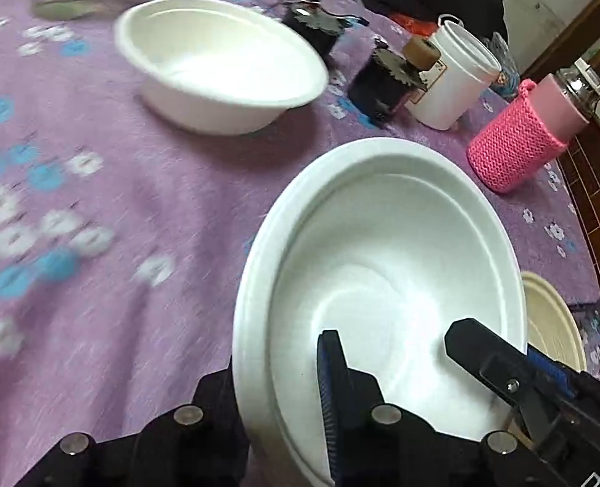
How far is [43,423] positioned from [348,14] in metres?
0.406

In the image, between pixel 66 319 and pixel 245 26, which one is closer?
pixel 66 319

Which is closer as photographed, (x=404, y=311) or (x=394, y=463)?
(x=394, y=463)

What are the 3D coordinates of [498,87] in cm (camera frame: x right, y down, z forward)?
(64.9, -50.6, 103.8)

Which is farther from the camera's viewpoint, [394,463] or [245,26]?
[245,26]

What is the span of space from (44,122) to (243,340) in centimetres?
21.8

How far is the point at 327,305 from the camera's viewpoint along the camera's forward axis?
0.141 m

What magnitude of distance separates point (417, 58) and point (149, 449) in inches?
14.01

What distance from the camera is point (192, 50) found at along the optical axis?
268 millimetres

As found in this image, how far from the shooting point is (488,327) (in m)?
0.138

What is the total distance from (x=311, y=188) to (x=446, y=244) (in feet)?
0.277

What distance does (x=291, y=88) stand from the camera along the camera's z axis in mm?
262

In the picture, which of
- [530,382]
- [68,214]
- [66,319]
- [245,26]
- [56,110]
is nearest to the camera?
[530,382]

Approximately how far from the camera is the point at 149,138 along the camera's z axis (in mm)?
230

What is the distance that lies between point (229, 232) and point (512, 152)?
0.318 meters

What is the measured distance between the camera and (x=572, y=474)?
68mm

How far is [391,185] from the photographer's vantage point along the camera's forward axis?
0.140 m

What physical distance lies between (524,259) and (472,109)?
0.251 m

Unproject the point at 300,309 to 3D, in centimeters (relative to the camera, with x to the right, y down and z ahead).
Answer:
(0.0, 2.4, 13.3)

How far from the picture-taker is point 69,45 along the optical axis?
0.779ft

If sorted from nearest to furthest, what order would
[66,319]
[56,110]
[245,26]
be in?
[66,319], [56,110], [245,26]

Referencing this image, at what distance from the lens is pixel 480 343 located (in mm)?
135

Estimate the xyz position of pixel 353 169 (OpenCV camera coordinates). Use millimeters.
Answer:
(17, -23, 116)
